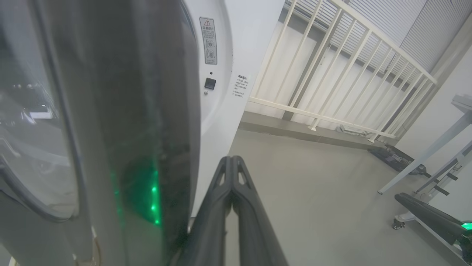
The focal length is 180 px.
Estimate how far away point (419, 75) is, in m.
1.717
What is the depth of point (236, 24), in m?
0.334
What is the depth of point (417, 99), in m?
1.891
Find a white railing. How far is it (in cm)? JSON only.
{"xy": [374, 93], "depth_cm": 168.4}
